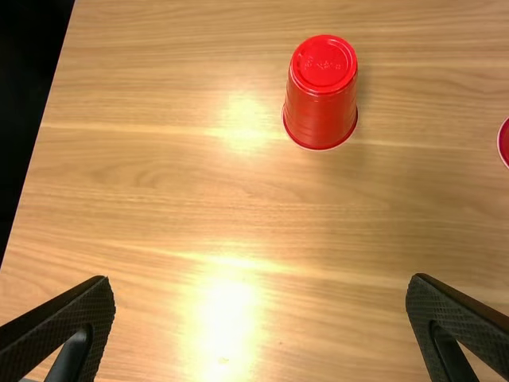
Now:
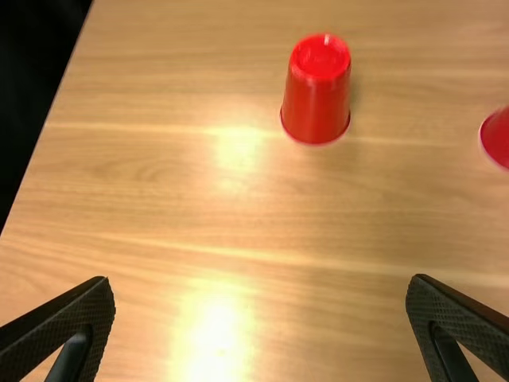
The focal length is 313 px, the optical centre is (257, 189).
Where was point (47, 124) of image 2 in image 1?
[43, 124]
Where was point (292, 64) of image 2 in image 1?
[293, 70]
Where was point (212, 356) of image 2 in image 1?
[216, 363]
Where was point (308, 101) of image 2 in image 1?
[310, 110]
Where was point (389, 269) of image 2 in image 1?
[392, 282]
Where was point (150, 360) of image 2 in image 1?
[157, 365]
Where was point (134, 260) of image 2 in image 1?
[137, 268]
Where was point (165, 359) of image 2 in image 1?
[170, 364]
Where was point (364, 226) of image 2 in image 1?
[368, 237]
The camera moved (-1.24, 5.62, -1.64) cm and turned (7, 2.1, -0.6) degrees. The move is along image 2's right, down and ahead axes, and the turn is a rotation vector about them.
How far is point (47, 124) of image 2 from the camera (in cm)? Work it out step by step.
Match in image 1: (43, 124)
Lens distortion: small
Corrected for the turn = (43, 124) rotated by (-7, -2.1, 0.6) degrees = (30, 160)
Disparity in y = 160 - 124 = 36 px
Pixels from centre = 160 - 189 = -29 px
Depth = (focal length * move down - pixels from centre * move ahead) / disparity = (313 * 5.62 - (-29) * (-1.64)) / 36 = (1759.06 - 47.56) / 36 = 1711.5 / 36 = 47.5 cm
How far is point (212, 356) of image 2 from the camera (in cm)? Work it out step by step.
Match in image 1: (216, 363)
Lens distortion: small
Corrected for the turn = (216, 363) rotated by (-7, -2.1, 0.6) degrees = (198, 418)
Disparity in y = 418 - 356 = 62 px
Pixels from centre = 418 - 189 = 229 px
Depth = (focal length * move down - pixels from centre * move ahead) / disparity = (313 * 5.62 - 229 * (-1.64)) / 62 = (1759.06 - (-375.56)) / 62 = 2134.62 / 62 = 34.4 cm
